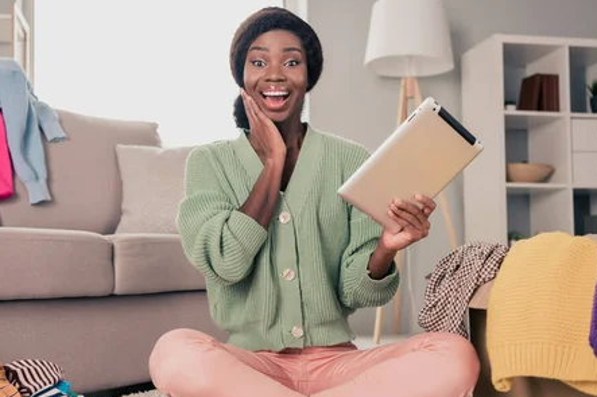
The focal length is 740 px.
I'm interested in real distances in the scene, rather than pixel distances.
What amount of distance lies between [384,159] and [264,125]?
31cm

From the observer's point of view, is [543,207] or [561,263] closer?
[561,263]

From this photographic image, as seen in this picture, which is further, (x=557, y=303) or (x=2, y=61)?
(x=2, y=61)

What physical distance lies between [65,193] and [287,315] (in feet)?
4.35

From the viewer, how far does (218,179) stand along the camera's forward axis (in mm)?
1481

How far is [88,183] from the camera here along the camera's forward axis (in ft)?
8.21

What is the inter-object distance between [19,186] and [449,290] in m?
1.53

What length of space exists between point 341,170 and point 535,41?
2.29m

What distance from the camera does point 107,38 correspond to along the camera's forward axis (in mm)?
3774

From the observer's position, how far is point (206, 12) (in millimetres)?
3894

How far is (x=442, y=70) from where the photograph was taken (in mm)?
3533

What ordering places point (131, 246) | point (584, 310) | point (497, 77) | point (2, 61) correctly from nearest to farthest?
point (584, 310) < point (131, 246) < point (2, 61) < point (497, 77)

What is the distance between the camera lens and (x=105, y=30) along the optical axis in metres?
3.77

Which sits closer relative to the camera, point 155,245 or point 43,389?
point 43,389

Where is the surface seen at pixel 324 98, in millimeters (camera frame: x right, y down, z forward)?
(129, -505, 3751)

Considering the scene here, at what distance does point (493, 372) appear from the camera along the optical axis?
1.20 metres

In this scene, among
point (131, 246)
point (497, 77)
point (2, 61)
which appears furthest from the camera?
point (497, 77)

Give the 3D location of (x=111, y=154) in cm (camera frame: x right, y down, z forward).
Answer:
(-67, -16, 262)

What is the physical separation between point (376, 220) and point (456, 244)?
90.5 inches

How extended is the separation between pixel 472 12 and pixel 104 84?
6.39 feet

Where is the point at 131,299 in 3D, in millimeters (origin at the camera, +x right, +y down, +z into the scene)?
(-456, 276, 1989)

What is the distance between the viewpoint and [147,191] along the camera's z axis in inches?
98.5

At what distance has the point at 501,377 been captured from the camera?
3.92 ft
